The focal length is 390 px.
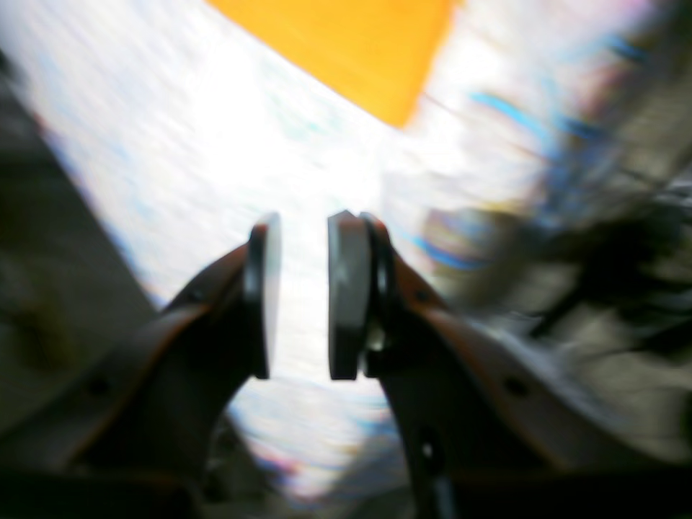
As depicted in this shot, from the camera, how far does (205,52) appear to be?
349mm

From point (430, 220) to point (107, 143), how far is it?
22.92 inches

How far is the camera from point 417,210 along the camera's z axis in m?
0.236

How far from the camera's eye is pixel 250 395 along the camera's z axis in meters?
0.436

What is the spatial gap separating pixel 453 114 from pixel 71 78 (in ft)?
2.353

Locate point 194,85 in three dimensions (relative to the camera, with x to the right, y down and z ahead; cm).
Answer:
(-15.0, -17.2, 37.7)

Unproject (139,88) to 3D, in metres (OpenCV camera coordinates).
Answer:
(-0.255, -0.212, 0.465)

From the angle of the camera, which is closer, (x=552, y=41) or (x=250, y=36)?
(x=552, y=41)

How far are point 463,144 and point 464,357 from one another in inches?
6.43

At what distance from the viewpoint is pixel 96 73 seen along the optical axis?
1.810 feet

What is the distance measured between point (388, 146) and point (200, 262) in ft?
0.995

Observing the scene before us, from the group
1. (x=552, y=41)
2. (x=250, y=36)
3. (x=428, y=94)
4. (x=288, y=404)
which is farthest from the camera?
(x=288, y=404)

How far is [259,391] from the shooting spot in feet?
1.380

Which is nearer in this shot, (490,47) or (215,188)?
(490,47)

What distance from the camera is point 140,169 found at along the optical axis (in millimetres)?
524

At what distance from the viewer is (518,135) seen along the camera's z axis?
0.618 ft

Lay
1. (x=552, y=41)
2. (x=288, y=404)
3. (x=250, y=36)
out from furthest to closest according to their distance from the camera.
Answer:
(x=288, y=404) > (x=250, y=36) > (x=552, y=41)

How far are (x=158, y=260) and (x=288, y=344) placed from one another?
30.2 centimetres

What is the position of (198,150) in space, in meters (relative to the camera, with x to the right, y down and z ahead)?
(-0.155, -0.115, 0.401)

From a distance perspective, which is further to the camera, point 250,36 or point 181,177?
point 181,177

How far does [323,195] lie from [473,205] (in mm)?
116

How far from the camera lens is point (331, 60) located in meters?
0.252

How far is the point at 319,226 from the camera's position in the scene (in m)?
0.299
